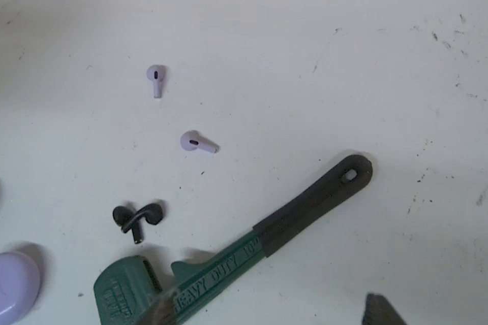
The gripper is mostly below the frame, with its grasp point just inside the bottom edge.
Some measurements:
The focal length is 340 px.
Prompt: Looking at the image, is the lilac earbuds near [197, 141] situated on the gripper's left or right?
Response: left

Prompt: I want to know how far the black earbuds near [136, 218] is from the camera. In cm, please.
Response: about 26.7 centimetres

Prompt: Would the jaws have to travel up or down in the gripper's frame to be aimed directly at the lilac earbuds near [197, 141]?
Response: down

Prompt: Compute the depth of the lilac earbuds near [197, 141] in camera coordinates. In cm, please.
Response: about 29.9 centimetres

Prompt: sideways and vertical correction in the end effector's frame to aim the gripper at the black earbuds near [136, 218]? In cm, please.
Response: left: 10.1 centimetres, down: 9.7 centimetres

